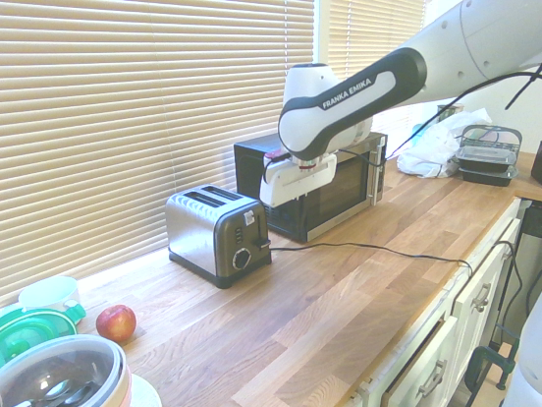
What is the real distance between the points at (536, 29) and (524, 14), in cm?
2.0
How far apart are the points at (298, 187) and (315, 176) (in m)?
0.052
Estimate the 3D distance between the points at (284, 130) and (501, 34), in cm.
31.4
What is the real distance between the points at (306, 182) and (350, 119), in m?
0.273
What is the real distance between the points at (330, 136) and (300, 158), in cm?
7.1
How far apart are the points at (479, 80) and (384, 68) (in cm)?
11.8
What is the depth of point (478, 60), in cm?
46.6
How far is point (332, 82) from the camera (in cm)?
68.0
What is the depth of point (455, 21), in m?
0.474
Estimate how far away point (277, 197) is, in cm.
77.1
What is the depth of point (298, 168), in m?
0.783
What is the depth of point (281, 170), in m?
0.749
